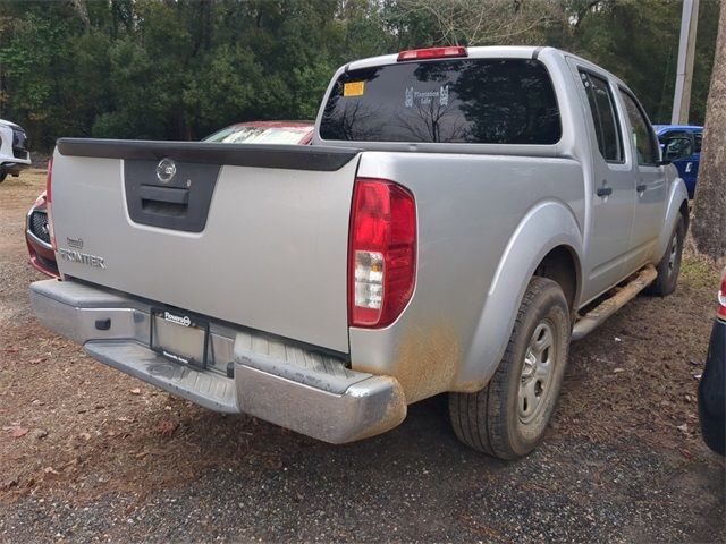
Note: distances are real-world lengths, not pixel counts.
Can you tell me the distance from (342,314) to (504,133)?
76.5 inches

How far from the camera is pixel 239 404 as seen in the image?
7.80 ft

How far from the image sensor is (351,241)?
85.0 inches

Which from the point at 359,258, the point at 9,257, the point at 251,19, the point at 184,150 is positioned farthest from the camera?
the point at 251,19

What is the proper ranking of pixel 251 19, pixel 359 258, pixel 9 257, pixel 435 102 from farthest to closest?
1. pixel 251 19
2. pixel 9 257
3. pixel 435 102
4. pixel 359 258

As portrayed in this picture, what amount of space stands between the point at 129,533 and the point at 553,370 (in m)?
2.13

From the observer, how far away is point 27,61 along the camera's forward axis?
23.9 metres

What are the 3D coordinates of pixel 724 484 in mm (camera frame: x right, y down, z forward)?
(1682, 990, 2979)

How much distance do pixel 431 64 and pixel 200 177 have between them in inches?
78.8

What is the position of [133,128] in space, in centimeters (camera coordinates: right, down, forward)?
(-844, -527, 2350)

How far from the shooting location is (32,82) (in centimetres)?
2430

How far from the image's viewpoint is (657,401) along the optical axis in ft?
12.5

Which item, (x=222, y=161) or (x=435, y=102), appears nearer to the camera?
(x=222, y=161)

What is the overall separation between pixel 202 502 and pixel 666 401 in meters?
2.73

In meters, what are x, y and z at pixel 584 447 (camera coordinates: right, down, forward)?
(1.14, 0.90, 3.30)

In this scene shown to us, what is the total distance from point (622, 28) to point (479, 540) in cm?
2773

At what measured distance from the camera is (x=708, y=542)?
2574mm

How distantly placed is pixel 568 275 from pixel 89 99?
25.4 metres

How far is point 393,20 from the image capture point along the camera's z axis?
2406 centimetres

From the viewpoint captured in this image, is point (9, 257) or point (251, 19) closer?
point (9, 257)

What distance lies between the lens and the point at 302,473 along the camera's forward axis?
3.01 meters

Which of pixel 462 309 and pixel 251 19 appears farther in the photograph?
pixel 251 19

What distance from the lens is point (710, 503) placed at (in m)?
2.83
